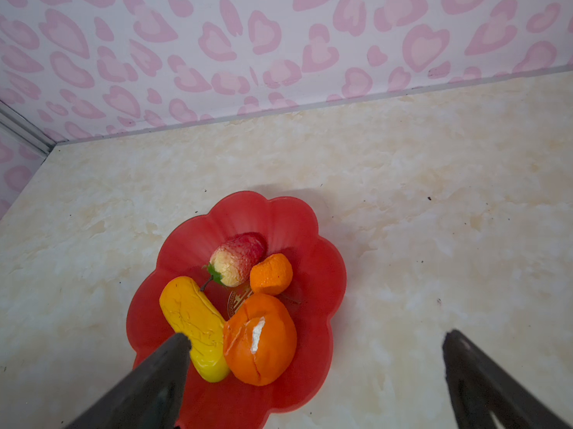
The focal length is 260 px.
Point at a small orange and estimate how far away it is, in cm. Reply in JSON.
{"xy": [260, 338], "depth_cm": 24.3}
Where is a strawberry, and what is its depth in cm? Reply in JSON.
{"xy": [240, 253], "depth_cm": 32.1}
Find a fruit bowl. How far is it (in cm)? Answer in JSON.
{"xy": [227, 404], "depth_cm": 25.6}
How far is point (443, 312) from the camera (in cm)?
28.1
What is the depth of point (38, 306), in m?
0.398
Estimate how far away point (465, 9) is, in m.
0.391
